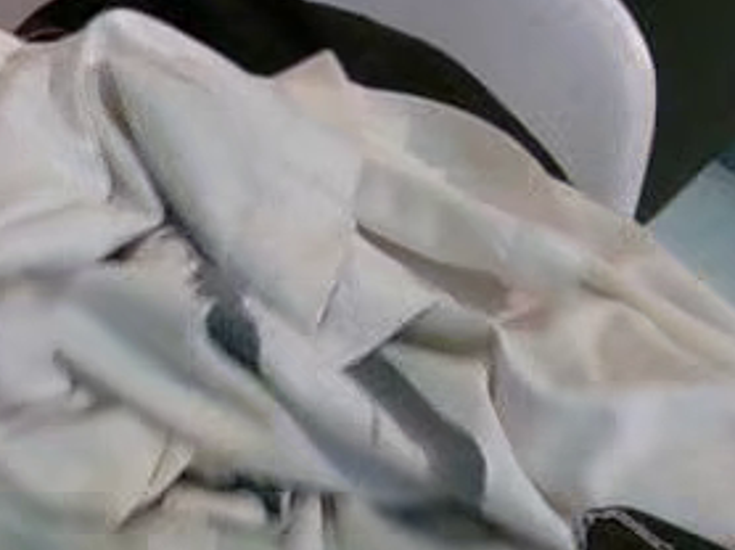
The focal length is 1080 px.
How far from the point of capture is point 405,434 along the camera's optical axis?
203mm

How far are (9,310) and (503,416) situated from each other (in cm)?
9.5

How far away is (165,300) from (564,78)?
0.343m

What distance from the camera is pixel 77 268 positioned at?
0.654 ft

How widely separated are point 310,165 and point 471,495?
0.260 ft

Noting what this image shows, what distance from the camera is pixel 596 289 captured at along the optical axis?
0.253 metres

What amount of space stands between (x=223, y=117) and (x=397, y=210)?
0.138 ft

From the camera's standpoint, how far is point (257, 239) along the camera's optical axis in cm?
21.5

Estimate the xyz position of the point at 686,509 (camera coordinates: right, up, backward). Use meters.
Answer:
(0.061, -0.046, -0.216)

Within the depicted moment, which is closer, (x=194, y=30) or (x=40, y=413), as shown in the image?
(x=40, y=413)

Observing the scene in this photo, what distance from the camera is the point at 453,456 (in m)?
0.202

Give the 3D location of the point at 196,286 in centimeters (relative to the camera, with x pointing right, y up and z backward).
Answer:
(-3.2, -0.2, -20.5)

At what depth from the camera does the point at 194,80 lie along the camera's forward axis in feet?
0.774

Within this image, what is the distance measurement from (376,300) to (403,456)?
0.106 feet

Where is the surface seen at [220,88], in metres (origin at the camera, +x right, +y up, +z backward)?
(-0.032, 0.040, -0.238)

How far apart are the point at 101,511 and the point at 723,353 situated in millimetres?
150

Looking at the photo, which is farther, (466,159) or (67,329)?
(466,159)

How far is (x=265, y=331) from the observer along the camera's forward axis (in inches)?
8.03

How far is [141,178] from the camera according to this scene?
8.43 inches

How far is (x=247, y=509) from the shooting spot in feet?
0.623

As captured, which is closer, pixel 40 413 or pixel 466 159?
pixel 40 413
